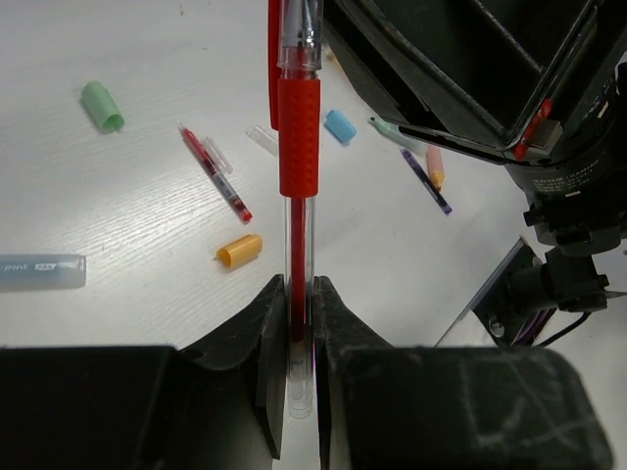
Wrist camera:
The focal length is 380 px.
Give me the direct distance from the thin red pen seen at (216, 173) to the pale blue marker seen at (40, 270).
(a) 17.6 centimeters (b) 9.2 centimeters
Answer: a
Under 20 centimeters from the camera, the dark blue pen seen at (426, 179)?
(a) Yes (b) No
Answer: b
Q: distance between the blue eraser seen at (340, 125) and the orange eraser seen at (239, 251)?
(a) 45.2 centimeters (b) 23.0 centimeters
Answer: b
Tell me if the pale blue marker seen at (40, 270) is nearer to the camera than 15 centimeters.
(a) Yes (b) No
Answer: b
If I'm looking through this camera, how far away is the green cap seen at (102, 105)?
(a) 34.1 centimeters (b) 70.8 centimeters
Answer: a
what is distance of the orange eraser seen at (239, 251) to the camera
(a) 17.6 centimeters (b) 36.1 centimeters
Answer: b
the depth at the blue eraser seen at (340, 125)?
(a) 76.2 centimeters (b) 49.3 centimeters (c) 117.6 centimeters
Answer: b
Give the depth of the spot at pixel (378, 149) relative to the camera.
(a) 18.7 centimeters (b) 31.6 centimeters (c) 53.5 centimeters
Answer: c
